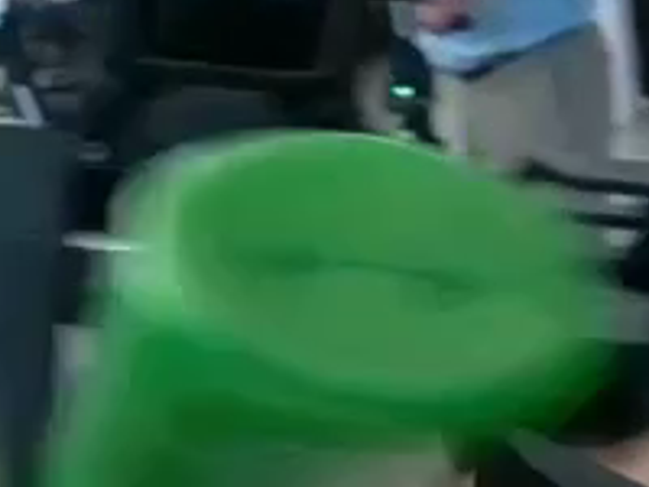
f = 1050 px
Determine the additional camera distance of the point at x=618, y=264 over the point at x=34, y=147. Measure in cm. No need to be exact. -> Around 3 centimeters.
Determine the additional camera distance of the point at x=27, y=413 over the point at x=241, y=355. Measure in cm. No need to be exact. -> Around 7 centimeters.
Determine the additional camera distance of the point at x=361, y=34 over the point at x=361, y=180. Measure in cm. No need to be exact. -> Around 12 centimeters.
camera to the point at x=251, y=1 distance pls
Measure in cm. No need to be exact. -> Around 21 centimeters.
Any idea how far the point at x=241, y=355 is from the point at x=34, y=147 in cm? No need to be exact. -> Around 12 centimeters.
